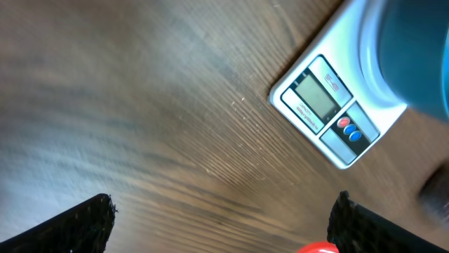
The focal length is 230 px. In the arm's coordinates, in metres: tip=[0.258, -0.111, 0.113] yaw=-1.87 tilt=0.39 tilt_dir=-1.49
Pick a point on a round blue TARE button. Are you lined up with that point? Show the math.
Round blue TARE button: at (356, 135)
Where the gripper would land: (175, 124)
Gap right in the image ≈ 0.200 m
Gap up in the image ≈ -0.027 m
Image right, in the arm's axes = (cos(yaw), sin(yaw)) = (cos(-1.87), sin(-1.87)) = (-0.295, -0.956)
Image up, in the arm's axes = (-sin(yaw), cos(yaw)) = (0.956, -0.295)
Move = gap right · image right + gap up · image up = 0.200 · (-0.295, -0.956) + (-0.027) · (0.956, -0.295) = (-0.085, -0.183) m
New position = tip + move = (0.258, -0.111) + (-0.085, -0.183) = (0.173, -0.294) m
Length of the move = √((-0.085)² + (-0.183)²) = 0.202 m
Lined up (within 0.02 m)? 0.202 ≥ 0.02, so no
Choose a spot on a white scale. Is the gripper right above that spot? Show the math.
White scale: at (332, 95)
Where the gripper would land: (175, 124)
Gap right in the image ≈ 0.155 m
Gap up in the image ≈ 0.022 m
Image right, in the arm's axes = (cos(yaw), sin(yaw)) = (cos(-1.87), sin(-1.87)) = (-0.295, -0.956)
Image up, in the arm's axes = (-sin(yaw), cos(yaw)) = (0.956, -0.295)
Move = gap right · image right + gap up · image up = 0.155 · (-0.295, -0.956) + 0.022 · (0.956, -0.295) = (-0.025, -0.155) m
New position = tip + move = (0.258, -0.111) + (-0.025, -0.155) = (0.233, -0.266) m
Length of the move = √((-0.025)² + (-0.155)²) = 0.157 m
Lined up (within 0.02 m)? 0.157 ≥ 0.02, so no
